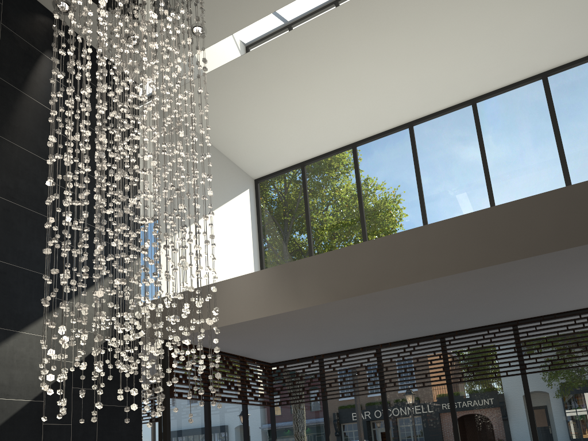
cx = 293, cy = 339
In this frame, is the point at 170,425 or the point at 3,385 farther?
the point at 170,425

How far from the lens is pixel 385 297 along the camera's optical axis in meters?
4.63

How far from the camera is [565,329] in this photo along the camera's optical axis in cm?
568

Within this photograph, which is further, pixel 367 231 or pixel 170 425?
pixel 367 231

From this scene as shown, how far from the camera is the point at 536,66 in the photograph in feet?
20.4

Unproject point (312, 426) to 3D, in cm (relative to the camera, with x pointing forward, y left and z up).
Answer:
(705, -26, -125)

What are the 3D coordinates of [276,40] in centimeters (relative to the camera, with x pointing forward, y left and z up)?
(552, 20, 333)

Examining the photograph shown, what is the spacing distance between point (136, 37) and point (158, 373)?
275 centimetres

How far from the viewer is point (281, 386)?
24.0ft

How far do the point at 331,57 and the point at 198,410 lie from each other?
4.45m

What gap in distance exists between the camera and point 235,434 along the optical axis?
6505mm

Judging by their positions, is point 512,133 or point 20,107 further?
point 512,133

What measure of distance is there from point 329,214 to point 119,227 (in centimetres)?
462

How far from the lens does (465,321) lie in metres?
5.80

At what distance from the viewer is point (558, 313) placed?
574 centimetres

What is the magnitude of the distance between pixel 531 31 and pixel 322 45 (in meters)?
2.40

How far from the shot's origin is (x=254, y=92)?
628 cm

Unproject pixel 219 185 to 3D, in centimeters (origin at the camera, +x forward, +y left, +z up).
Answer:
(723, 109, 224)

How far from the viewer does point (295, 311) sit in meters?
4.84

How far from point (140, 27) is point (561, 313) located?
16.9 feet

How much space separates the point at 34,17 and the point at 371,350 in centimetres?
522

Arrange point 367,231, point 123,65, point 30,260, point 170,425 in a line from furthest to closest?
point 367,231 → point 170,425 → point 30,260 → point 123,65

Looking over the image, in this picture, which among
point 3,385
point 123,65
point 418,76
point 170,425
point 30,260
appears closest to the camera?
point 123,65
